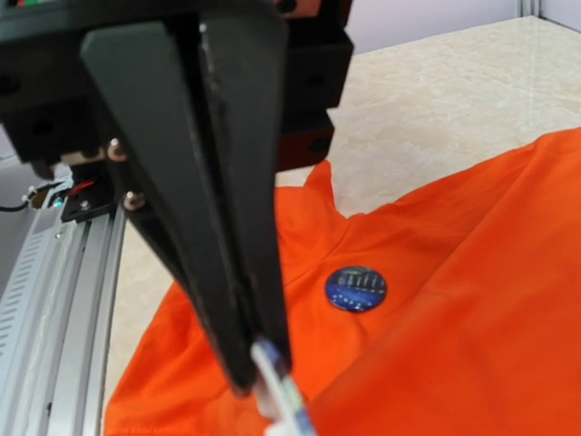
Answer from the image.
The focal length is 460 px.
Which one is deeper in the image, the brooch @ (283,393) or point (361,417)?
Point (361,417), I'd say.
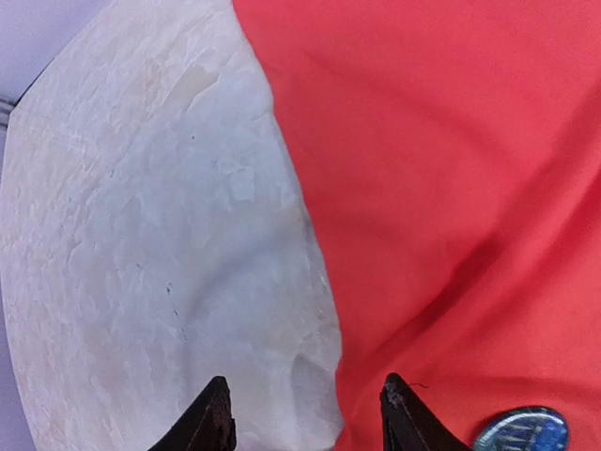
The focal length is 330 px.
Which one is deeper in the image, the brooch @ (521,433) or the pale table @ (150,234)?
The pale table, I'd say.
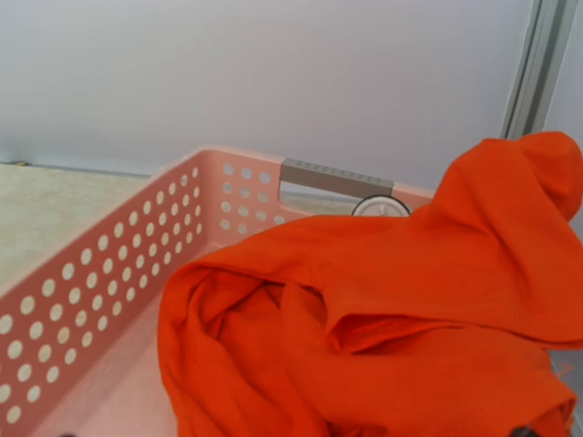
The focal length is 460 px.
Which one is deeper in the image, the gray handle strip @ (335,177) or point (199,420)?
The gray handle strip @ (335,177), I'd say.
